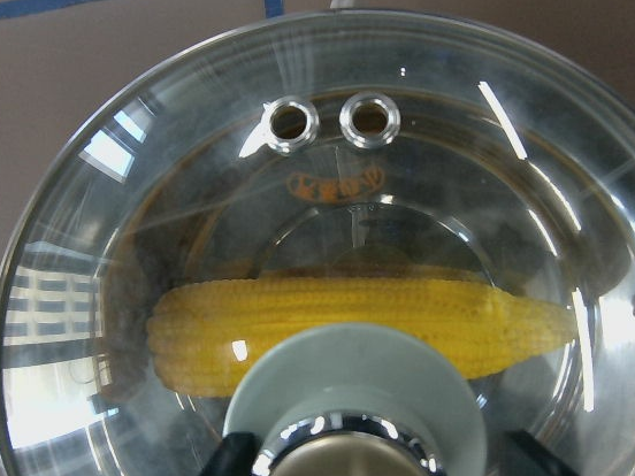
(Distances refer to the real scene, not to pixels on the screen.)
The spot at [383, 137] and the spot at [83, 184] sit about 11cm from each other.
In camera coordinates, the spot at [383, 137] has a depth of 20cm.
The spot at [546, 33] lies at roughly 27cm from the camera.
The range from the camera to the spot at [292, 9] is 29cm.
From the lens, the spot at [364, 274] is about 22cm away.
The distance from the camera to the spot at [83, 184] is 18cm.
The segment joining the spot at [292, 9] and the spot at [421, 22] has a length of 15cm.
